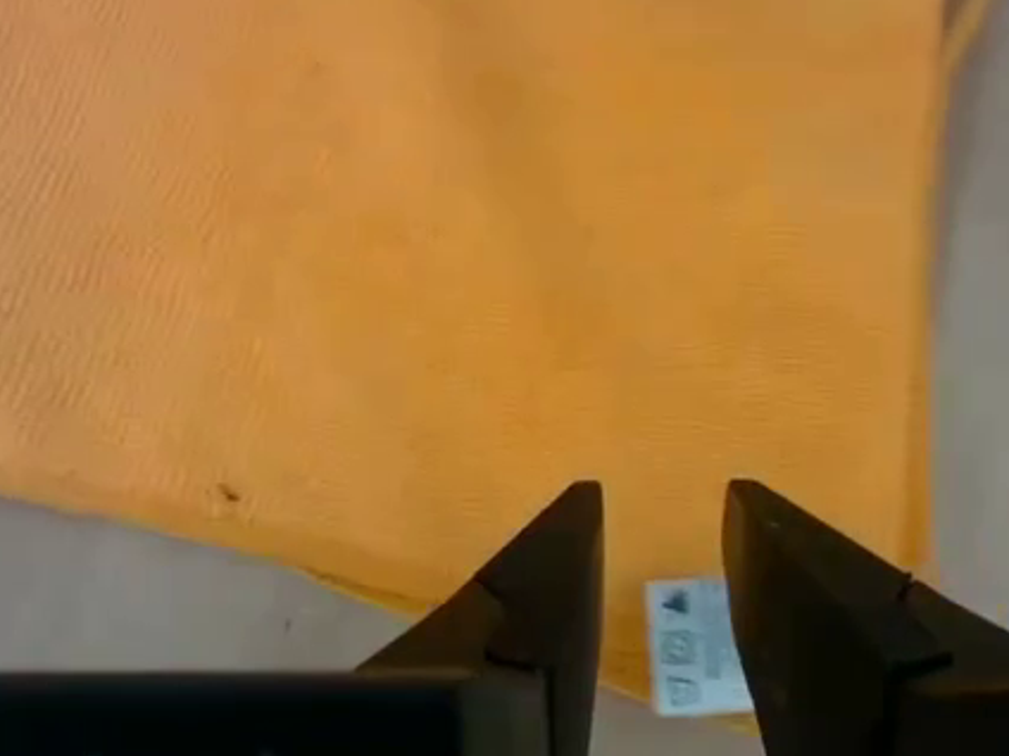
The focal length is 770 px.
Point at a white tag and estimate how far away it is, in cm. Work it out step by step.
Position in the image: (691, 650)
Endpoints: (691, 579), (703, 714)
Apparent size = sqrt((703 - 691)**2 + (714 - 579)**2) = 136 px
Actual size ~ 2.5 cm
Depth = focal length * actual size / apparent size = 770 * 2.5 / 136 = 14.2 cm
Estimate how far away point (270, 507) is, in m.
0.148
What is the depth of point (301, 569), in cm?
14.7
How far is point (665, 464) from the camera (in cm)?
15.8
